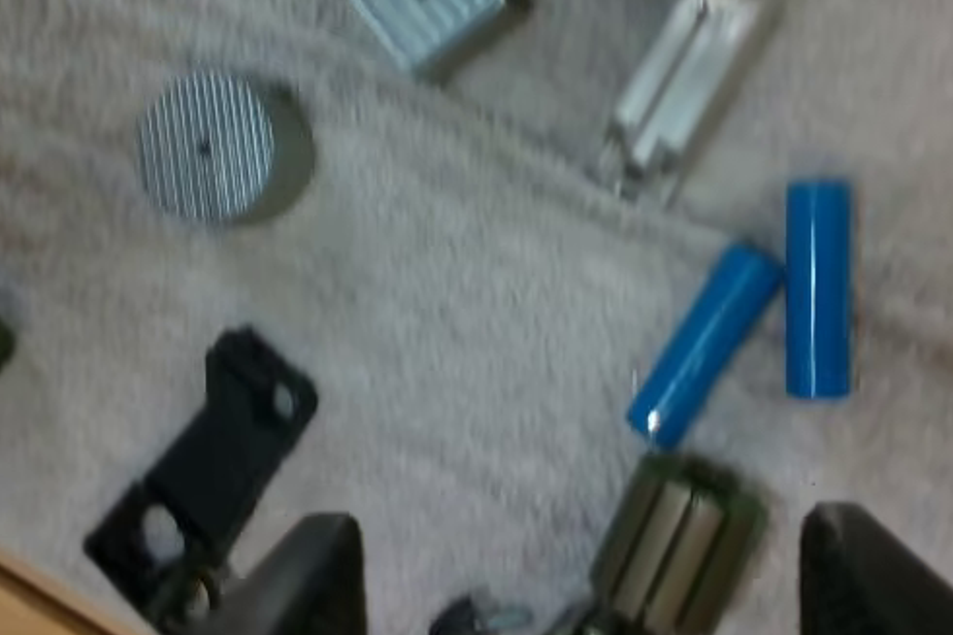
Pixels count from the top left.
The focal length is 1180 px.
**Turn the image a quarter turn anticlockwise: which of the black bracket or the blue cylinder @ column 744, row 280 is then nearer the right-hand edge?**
the black bracket

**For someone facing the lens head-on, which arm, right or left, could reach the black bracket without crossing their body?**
right

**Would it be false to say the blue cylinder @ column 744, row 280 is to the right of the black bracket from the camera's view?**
no

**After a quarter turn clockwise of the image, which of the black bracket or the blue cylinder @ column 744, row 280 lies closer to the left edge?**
the black bracket

